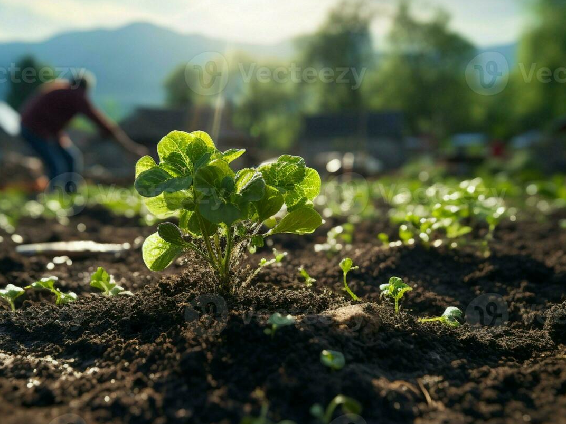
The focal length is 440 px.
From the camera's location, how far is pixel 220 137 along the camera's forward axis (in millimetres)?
27880

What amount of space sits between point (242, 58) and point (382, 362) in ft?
154

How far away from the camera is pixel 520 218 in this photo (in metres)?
5.61

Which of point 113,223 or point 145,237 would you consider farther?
point 113,223

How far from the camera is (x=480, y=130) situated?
58.8 m

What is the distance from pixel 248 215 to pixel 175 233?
0.35 m

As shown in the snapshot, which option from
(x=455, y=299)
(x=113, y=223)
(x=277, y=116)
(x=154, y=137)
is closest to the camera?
(x=455, y=299)

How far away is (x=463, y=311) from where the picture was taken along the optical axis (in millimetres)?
2402

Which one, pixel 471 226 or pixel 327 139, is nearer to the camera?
pixel 471 226

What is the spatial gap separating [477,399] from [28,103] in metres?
8.32

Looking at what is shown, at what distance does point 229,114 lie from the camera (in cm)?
3631

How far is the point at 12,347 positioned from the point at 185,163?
1.11 metres

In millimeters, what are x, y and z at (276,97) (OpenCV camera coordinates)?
(-735, -12551, 48324)

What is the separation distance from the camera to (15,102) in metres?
47.0

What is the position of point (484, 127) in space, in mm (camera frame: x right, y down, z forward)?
(24706, -10462, 56927)

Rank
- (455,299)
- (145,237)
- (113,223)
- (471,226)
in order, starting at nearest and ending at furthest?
1. (455,299)
2. (471,226)
3. (145,237)
4. (113,223)

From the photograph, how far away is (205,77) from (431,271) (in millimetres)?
43573

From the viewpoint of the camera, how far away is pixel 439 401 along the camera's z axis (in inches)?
60.7

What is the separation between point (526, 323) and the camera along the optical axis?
227 centimetres

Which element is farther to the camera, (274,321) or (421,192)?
(421,192)

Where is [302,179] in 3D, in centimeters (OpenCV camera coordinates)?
(8, -14, 195)

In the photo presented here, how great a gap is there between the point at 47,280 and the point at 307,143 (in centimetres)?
3531

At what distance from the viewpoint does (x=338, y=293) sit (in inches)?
93.6
